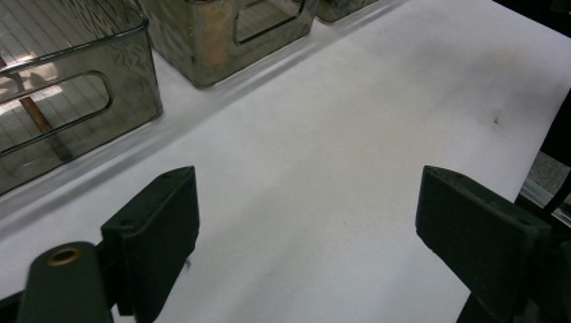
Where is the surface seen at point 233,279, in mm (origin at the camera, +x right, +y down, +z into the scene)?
(-30, 69, 171)

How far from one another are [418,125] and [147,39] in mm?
229

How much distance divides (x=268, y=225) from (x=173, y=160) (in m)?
0.081

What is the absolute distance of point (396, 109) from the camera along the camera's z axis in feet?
0.902

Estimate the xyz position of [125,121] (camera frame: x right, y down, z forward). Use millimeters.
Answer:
(-109, -27, 198)

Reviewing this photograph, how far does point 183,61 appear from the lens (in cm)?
23.3

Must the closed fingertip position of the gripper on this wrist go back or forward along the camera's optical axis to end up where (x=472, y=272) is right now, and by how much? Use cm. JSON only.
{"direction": "back", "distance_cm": 3.9}

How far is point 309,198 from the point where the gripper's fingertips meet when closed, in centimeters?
9.7

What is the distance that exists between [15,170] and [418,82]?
0.334m

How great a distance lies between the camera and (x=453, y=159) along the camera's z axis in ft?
0.832

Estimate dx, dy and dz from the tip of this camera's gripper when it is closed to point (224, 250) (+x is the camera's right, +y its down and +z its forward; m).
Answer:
(-0.047, 0.047, 0.065)

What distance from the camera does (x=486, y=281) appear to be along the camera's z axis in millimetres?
70

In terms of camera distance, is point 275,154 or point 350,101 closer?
point 275,154

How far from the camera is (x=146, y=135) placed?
212mm

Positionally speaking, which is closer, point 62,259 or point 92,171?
point 62,259

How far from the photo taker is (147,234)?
0.218ft

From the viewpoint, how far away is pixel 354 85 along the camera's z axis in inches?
11.12

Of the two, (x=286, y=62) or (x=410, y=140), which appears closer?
(x=410, y=140)

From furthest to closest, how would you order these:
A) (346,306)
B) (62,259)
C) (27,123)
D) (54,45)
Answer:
(54,45) → (27,123) → (346,306) → (62,259)

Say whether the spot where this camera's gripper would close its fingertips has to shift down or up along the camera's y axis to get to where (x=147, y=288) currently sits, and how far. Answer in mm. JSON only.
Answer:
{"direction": "down", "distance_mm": 22}

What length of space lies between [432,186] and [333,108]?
0.600 ft

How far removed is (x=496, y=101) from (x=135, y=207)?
36.3 centimetres

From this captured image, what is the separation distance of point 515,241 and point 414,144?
20.5cm

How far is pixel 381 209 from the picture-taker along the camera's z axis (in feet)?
0.703

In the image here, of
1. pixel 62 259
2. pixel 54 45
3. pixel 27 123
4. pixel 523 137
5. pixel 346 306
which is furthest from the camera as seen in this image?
pixel 523 137

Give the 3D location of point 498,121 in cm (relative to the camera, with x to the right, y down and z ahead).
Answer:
(21.6, -4.1, 29.3)

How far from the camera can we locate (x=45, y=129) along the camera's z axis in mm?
191
